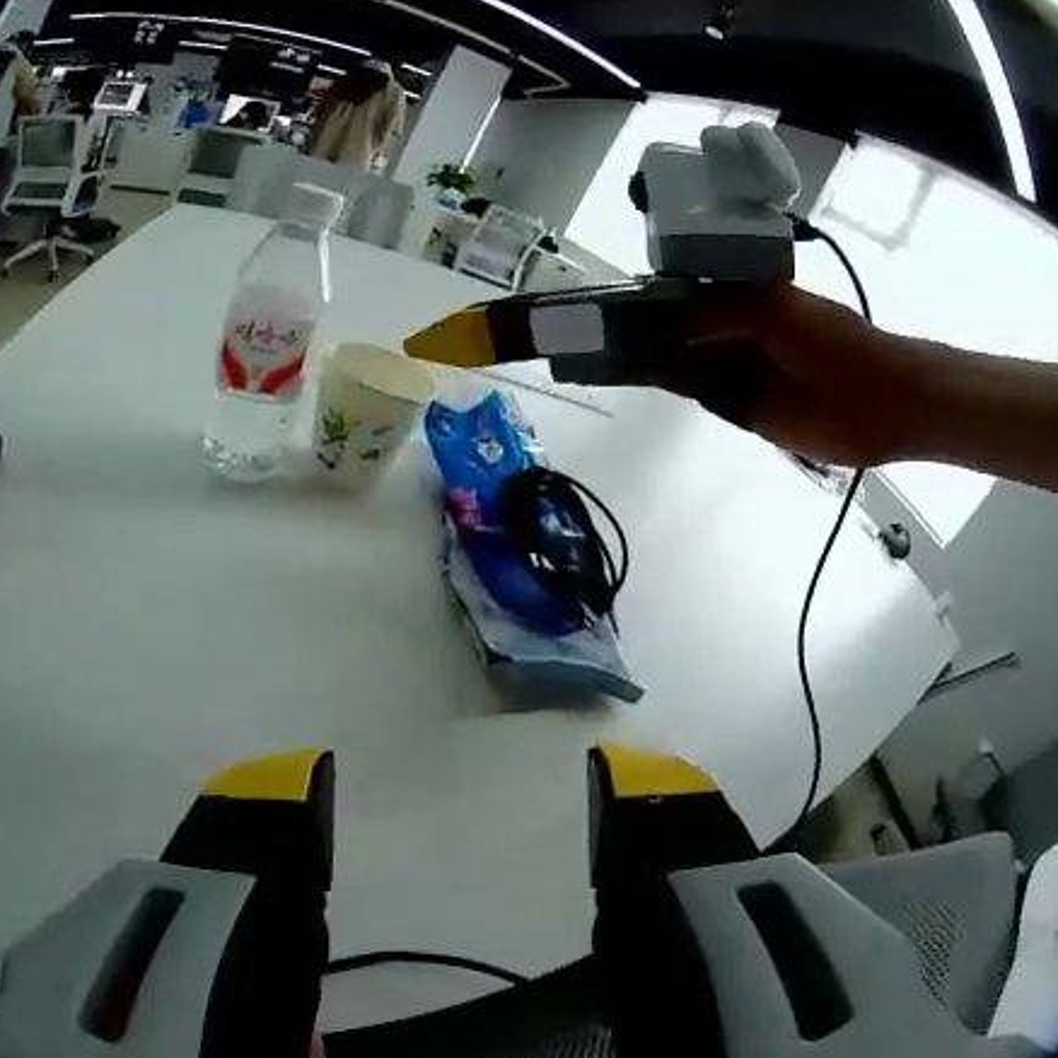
How much jaw opening does the paper cup near (353, 414) require in mm? Tell me briefly.

The paper cup near (353, 414): about 59 mm.

